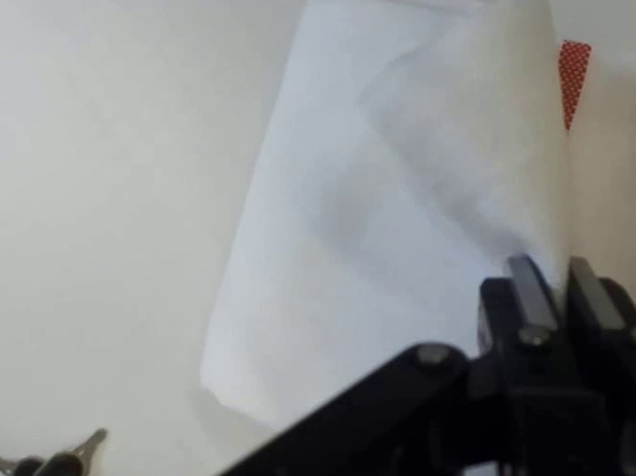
[request] Distance of the spot at pixel [585, 17] from the lens? Use m. Number only.
[reply] 0.239
[request] Tell me how far into the scene the spot at pixel [553, 342] sits, measured from the camera. Use m. Number only.
[reply] 0.124
[request] Report the depth value at the spot at pixel [99, 41]. Use m. Number only.
[reply] 0.295
[request] How far off is the spot at pixel [209, 23] from whoever took this picture? Use m. Number only.
[reply] 0.281
[request] How far off is the spot at pixel [35, 73] from whoever took this picture? Use m. Number only.
[reply] 0.303
[request] Along the viewing direction, how far away is the spot at pixel [184, 108]? Use m. Number only.
[reply] 0.284
[request] Along the viewing direction, how far away is the spot at pixel [423, 121]? Use m. Number only.
[reply] 0.179
[request] How distant is the spot at pixel [184, 108] from the spot at pixel [209, 23]? Use m. Number only.
[reply] 0.034
